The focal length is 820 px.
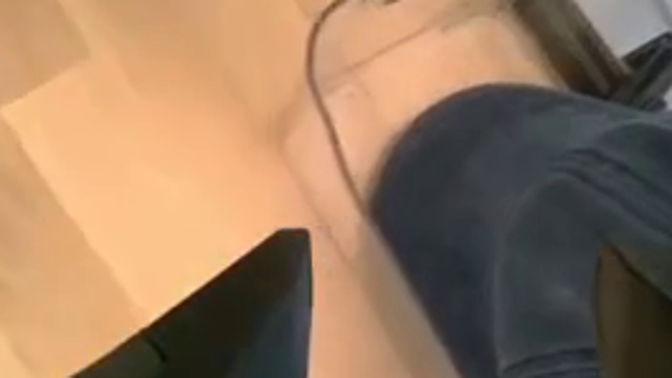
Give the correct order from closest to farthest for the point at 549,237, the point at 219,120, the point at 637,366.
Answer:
the point at 637,366
the point at 549,237
the point at 219,120

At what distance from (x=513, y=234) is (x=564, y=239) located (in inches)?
0.80

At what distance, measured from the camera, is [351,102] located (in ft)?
1.28

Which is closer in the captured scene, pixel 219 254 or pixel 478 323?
pixel 478 323

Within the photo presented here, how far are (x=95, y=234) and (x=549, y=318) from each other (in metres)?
0.20

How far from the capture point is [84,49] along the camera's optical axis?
36.5 cm

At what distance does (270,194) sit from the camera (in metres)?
0.38

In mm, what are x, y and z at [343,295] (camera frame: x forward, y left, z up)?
(377, -4, -48)

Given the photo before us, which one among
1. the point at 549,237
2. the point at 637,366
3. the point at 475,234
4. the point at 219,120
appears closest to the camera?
the point at 637,366

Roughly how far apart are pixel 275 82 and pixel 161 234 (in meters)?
0.09

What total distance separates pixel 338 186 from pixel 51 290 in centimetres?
13.0

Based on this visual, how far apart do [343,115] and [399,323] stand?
99 mm

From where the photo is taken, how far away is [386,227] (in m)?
0.36

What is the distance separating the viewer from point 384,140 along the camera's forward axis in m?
0.39

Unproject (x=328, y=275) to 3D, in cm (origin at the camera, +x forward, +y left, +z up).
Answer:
(37.6, 0.3, -3.9)

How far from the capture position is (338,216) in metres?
0.38

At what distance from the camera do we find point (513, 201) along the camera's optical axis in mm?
322

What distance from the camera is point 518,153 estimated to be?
337mm

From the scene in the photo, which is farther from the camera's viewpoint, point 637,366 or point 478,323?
point 478,323

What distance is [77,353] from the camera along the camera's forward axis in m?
0.34

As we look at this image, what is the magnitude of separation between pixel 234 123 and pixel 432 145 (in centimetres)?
9.0

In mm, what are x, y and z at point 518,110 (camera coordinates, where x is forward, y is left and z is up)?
(365, -82, 35)
